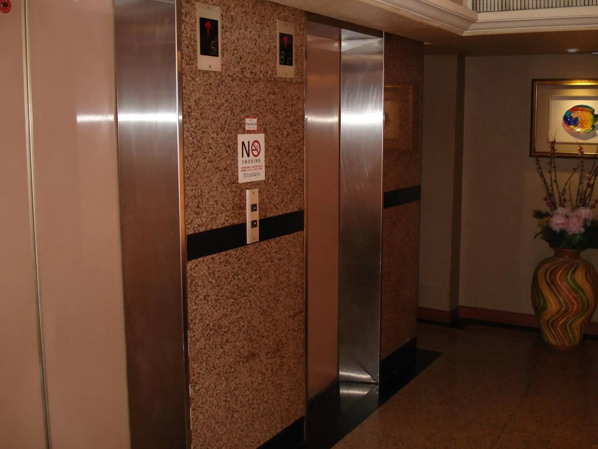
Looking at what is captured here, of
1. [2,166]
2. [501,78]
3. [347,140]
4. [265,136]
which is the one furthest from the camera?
[501,78]

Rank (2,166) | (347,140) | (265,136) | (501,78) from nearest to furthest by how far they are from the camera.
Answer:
1. (2,166)
2. (265,136)
3. (347,140)
4. (501,78)

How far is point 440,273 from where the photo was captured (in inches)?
241

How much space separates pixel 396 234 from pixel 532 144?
188 centimetres

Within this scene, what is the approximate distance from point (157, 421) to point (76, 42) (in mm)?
1643

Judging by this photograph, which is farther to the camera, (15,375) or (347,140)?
(347,140)

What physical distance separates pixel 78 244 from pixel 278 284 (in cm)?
107

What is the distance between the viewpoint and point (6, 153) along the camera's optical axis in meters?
2.51

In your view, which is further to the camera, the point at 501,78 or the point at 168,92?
the point at 501,78

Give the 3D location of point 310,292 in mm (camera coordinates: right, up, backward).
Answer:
(73, -438, -4359)

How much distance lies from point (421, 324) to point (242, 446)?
312 cm

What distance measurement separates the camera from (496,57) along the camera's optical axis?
594 centimetres

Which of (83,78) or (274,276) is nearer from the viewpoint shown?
(83,78)

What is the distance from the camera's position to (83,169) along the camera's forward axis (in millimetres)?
2794

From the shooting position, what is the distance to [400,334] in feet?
16.3

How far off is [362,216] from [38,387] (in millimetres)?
2498

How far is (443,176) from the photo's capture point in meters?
5.98

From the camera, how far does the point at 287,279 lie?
3.53m

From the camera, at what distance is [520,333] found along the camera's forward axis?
19.1ft

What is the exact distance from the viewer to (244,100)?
3.10 m

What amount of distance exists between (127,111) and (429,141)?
369 cm

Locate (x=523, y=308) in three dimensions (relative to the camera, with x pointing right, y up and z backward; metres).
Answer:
(2.02, -0.75, -6.07)

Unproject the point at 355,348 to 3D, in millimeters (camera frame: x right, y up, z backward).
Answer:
(394, -862, -4710)
